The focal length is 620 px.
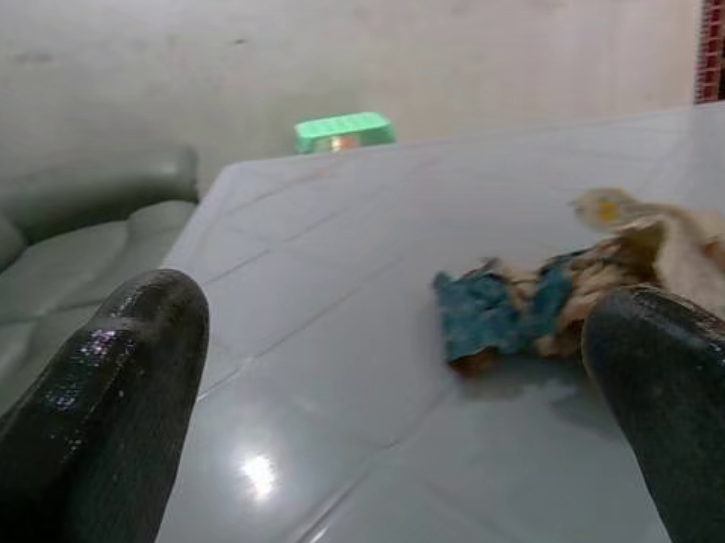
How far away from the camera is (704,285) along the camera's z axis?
267 millimetres

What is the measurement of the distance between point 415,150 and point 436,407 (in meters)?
0.58

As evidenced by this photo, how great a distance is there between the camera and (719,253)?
0.28 m

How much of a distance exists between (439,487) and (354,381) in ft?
0.28

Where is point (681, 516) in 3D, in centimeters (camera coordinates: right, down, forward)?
(4.1, 3.2, 8.0)

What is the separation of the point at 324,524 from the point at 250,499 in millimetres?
35

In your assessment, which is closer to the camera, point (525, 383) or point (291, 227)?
point (525, 383)

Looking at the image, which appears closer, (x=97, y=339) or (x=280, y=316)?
(x=97, y=339)

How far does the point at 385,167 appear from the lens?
76.9 cm

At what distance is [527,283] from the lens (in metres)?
0.33

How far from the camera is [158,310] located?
0.281ft

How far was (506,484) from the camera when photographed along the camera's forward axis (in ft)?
0.78

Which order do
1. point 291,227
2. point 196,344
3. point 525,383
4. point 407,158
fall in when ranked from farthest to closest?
point 407,158, point 291,227, point 525,383, point 196,344

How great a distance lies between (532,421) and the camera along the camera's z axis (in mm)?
269

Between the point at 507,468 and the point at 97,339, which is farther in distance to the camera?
the point at 507,468

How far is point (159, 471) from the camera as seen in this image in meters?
0.08

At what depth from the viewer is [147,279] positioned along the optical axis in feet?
0.32

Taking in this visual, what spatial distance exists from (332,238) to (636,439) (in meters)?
0.44

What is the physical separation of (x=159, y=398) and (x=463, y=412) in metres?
0.22

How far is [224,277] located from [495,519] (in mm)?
308

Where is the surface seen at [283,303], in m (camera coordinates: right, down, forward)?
(-0.053, 0.021, 0.415)

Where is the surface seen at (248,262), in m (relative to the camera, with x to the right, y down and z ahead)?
(-0.092, -0.007, 0.496)

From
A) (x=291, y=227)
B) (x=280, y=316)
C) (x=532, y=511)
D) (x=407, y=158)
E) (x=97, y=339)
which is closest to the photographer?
(x=97, y=339)
